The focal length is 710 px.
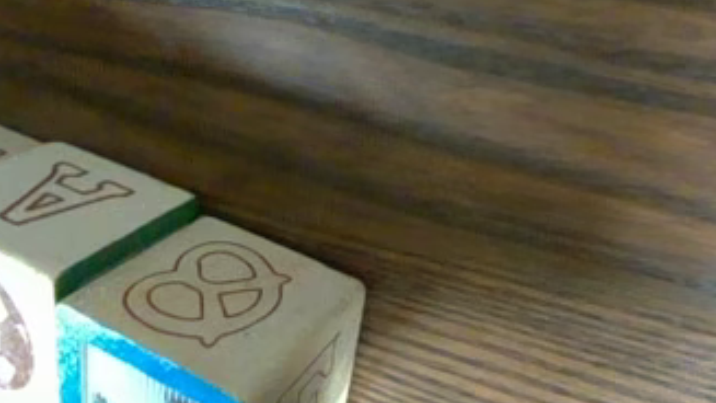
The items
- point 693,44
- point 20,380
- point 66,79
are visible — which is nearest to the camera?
point 693,44

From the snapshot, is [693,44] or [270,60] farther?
[270,60]

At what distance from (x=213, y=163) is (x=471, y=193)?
0.137ft

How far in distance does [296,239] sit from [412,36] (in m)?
0.037

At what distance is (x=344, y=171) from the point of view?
0.331 feet

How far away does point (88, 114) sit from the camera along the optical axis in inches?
4.69

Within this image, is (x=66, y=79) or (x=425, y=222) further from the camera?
(x=66, y=79)

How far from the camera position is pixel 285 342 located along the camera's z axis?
8.8cm

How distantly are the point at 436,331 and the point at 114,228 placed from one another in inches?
1.89

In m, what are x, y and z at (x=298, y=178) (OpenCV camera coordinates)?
(-0.009, -0.003, 0.105)

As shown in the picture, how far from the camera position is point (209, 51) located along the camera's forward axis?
4.09 inches

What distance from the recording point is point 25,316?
9.2cm

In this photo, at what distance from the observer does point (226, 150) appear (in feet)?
0.358

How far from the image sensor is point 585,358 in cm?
9.5

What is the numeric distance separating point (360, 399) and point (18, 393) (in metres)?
0.051

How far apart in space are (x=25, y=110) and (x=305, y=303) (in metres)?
0.068

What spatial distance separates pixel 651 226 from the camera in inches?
3.36

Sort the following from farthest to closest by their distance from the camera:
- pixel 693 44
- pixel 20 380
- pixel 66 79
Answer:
pixel 66 79
pixel 20 380
pixel 693 44

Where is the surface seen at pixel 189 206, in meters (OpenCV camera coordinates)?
(-0.027, 0.001, 0.111)

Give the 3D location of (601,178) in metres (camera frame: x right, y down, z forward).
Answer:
(0.029, -0.003, 0.086)

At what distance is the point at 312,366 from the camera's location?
0.305 ft
